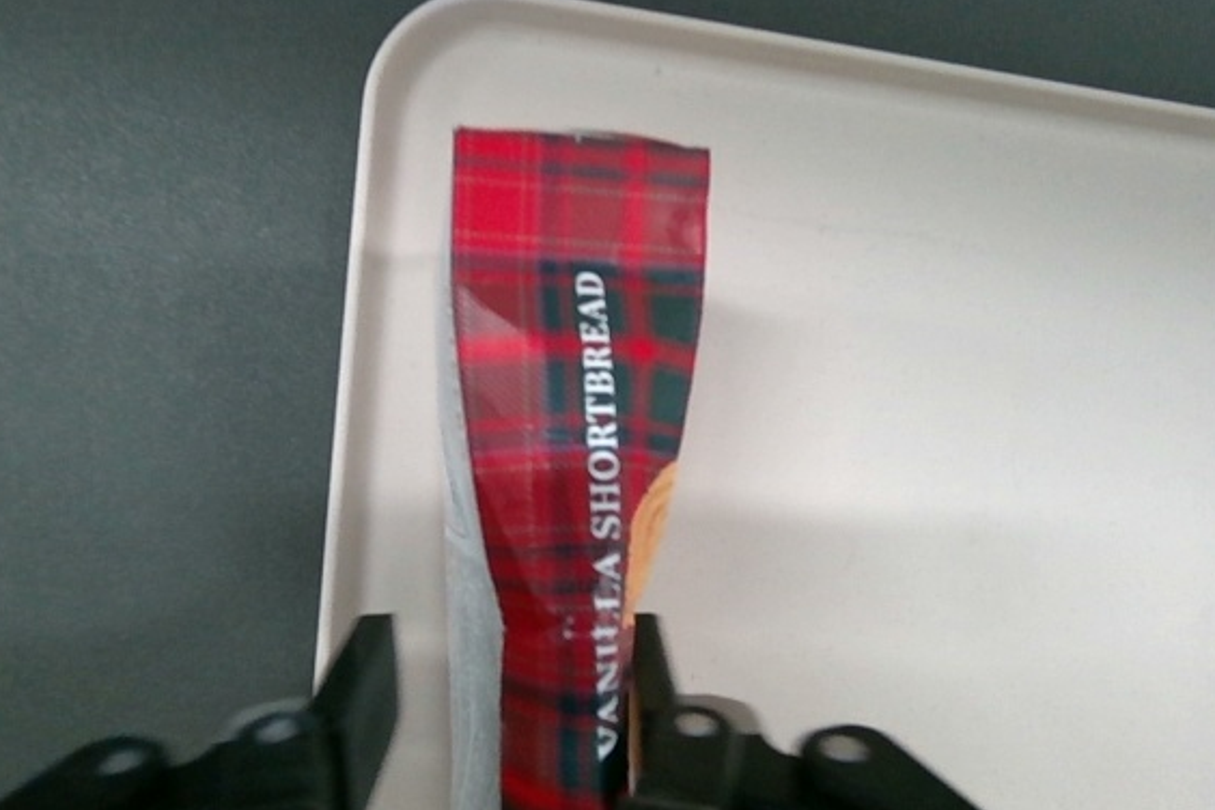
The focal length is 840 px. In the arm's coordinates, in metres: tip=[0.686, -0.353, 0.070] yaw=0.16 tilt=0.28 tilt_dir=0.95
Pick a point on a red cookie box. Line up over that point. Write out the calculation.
Red cookie box: pixel (578, 494)
Where the gripper would land: (499, 645)
Offset right in the image ≈ 0.006 m
Offset up in the image ≈ 0.035 m
Image right, in the arm's axes = (cos(yaw), sin(yaw)) = (cos(0.16), sin(0.16)) = (0.987, 0.159)
Image up, in the arm's axes = (-sin(yaw), cos(yaw)) = (-0.159, 0.987)
Move = offset right × image right + offset up × image up = 0.006 × (0.987, 0.159) + 0.035 × (-0.159, 0.987) = (0.000, 0.035) m
Target = tip + move = (0.686, -0.353) + (0.000, 0.035) = (0.686, -0.318) m
Distance to move = √(0.000² + 0.035²) = 0.035 m
Lined up already (within 0.02 m)? 0.035 ≥ 0.02, so no
